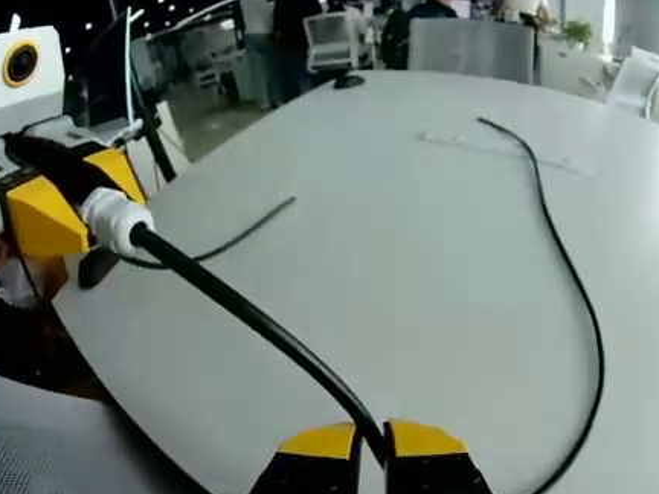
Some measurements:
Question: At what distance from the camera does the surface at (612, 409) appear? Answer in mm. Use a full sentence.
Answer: The depth of the surface at (612, 409) is 155 millimetres.

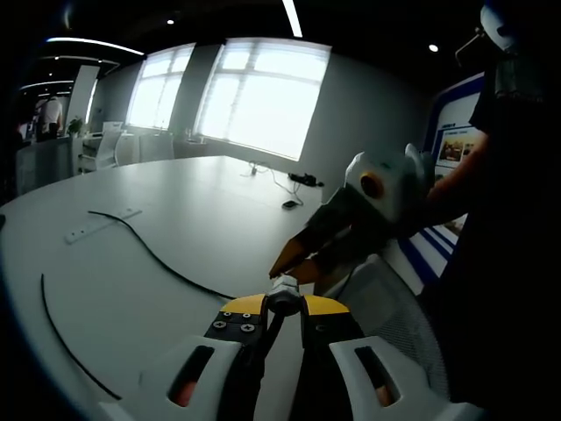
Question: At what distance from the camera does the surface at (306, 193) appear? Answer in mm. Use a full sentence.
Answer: The depth of the surface at (306, 193) is 1377 millimetres.

